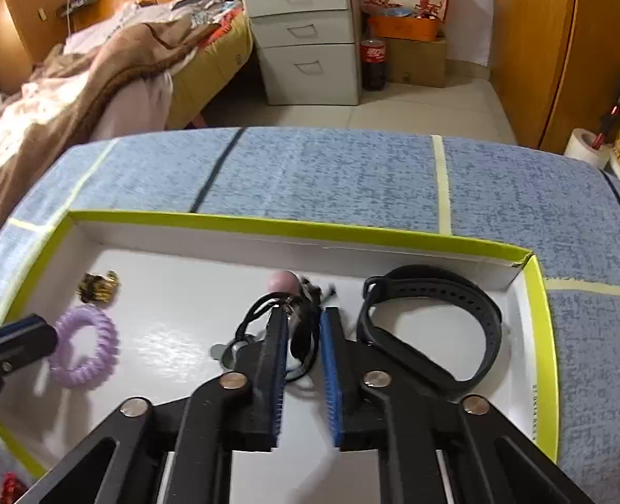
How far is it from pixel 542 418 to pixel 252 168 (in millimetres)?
217

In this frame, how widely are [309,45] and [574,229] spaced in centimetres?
113.6

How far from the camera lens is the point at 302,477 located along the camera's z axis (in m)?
0.105

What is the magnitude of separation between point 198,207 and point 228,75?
98.0cm

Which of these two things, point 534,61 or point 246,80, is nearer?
point 534,61

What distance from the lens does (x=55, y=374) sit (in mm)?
132

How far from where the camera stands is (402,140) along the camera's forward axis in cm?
21.3

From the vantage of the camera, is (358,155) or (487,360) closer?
(487,360)

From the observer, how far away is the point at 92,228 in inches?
7.11

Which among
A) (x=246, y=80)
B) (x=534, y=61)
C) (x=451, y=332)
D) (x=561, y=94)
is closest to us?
(x=451, y=332)

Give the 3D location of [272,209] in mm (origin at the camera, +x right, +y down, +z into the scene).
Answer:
(-23, -25, 190)

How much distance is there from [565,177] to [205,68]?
995 millimetres

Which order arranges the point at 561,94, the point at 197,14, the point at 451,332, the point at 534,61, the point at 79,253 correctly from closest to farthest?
the point at 451,332, the point at 79,253, the point at 561,94, the point at 534,61, the point at 197,14

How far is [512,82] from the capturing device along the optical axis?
35.30 inches

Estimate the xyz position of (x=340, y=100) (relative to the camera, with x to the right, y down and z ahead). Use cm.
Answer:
(12.5, -60.0, 117.7)

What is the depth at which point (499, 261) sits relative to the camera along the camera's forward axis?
0.125 meters

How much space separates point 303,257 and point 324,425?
0.077 metres

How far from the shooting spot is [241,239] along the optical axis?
6.08 inches

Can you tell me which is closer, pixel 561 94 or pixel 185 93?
pixel 561 94

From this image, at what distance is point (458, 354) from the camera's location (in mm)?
126

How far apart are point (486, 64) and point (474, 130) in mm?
566

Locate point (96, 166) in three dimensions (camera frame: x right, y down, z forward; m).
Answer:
(-0.211, -0.082, 0.260)

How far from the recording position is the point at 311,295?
14.6cm
